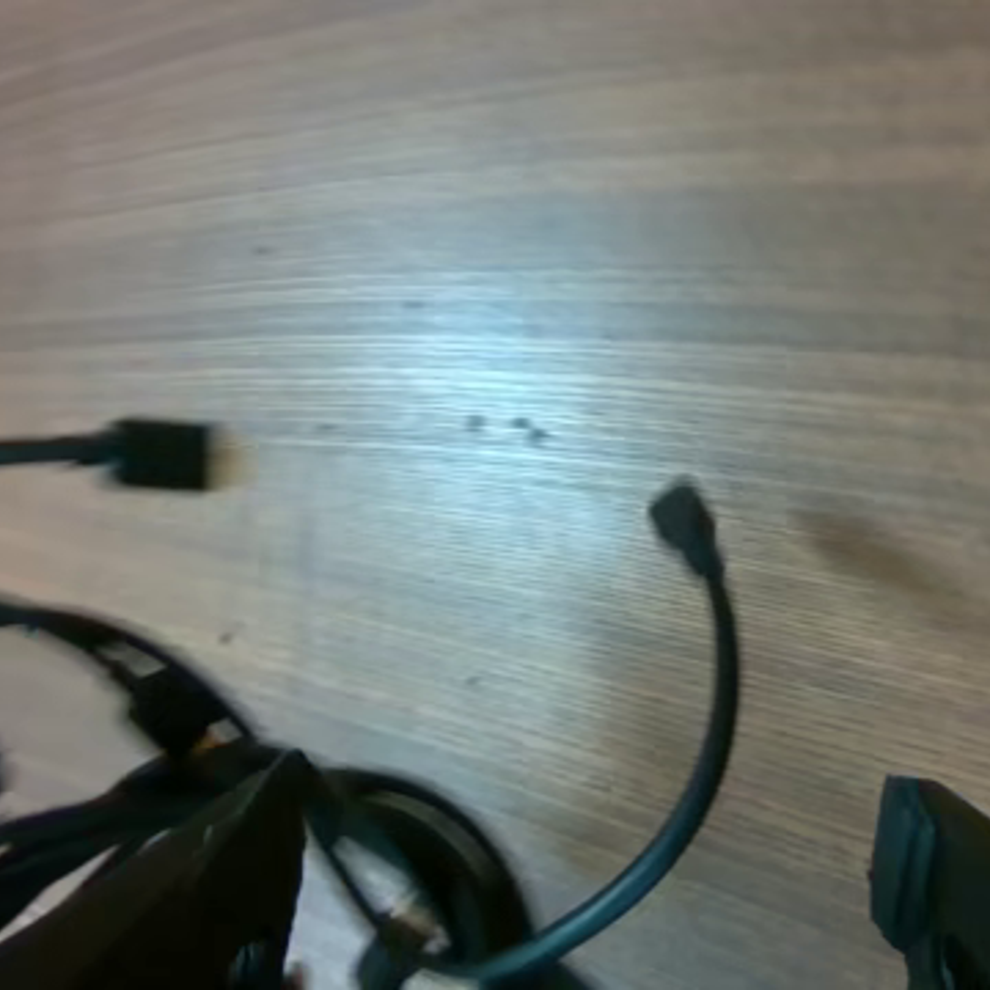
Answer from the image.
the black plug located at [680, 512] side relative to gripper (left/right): right
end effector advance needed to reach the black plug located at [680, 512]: 19 cm
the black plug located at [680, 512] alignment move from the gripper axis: right by 2 cm, down by 5 cm
